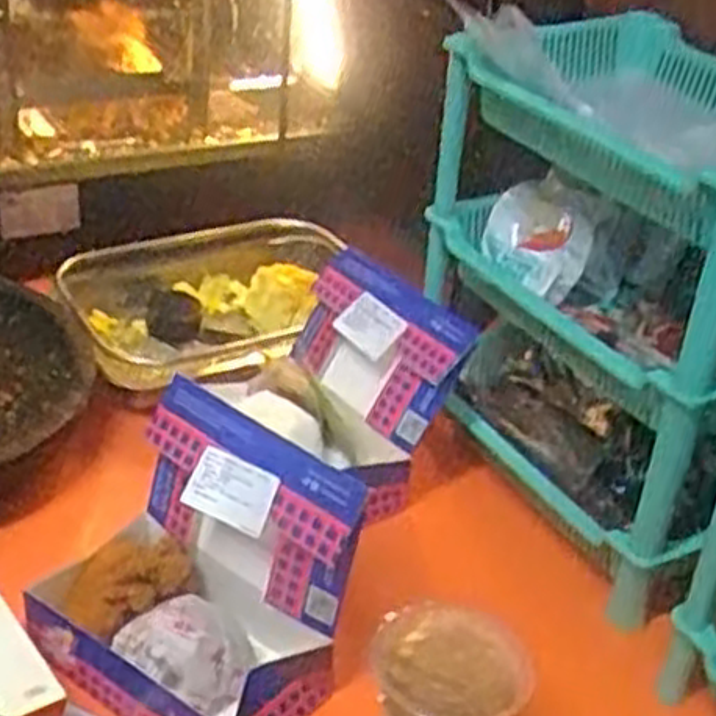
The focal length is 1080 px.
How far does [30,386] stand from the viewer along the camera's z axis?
902mm

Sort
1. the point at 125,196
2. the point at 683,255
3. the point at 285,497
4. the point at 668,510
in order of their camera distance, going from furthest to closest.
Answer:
the point at 125,196 > the point at 683,255 > the point at 668,510 > the point at 285,497

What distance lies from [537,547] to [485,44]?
0.371m

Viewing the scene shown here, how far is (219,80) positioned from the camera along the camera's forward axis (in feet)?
3.854

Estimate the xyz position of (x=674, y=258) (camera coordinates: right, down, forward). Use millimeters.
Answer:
(242, -76, 844)

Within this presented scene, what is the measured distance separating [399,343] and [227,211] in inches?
13.43

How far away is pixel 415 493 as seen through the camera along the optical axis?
850mm

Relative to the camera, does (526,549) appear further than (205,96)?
No

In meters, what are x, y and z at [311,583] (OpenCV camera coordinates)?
(-0.028, 0.140, 0.662)

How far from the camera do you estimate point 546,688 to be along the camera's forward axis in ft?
2.515

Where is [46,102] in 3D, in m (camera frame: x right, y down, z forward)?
(-0.321, -0.263, 1.114)

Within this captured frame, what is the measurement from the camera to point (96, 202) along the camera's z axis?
1.102 metres

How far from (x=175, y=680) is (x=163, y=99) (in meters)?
0.709

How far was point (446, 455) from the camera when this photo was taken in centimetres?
89.6

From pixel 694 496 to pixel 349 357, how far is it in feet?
1.000

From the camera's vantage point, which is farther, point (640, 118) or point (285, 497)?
point (640, 118)

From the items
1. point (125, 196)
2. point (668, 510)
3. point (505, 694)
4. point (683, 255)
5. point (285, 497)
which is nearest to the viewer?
point (505, 694)

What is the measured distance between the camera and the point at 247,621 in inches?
28.45

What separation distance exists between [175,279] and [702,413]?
23.33 inches

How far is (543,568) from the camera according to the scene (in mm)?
816

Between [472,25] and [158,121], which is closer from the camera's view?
[472,25]

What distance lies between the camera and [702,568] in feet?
2.462

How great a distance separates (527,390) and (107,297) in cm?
44.1
